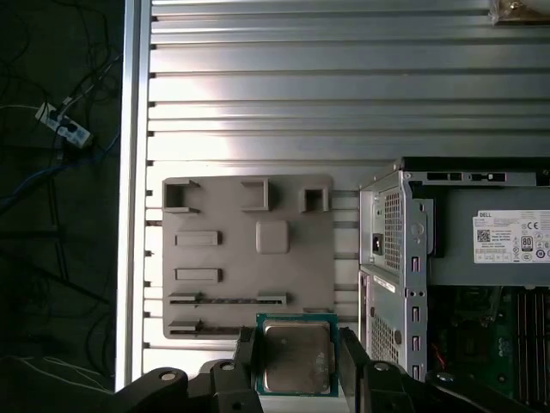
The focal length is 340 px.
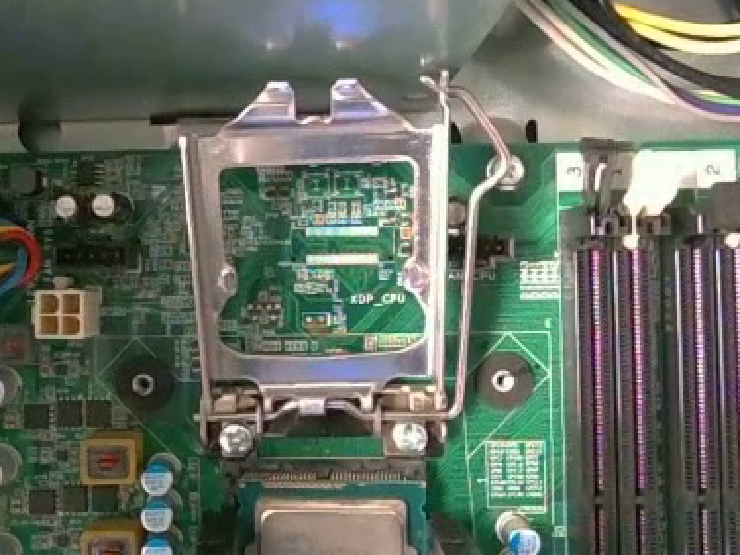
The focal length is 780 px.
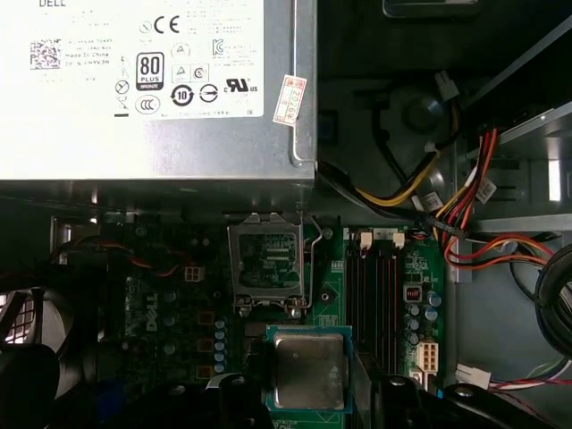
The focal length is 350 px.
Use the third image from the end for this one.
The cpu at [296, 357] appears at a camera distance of 15.1 cm.
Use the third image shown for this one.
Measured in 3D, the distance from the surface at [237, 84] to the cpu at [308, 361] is 11.4 cm.
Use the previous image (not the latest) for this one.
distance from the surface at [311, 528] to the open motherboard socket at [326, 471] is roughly 1.2 cm
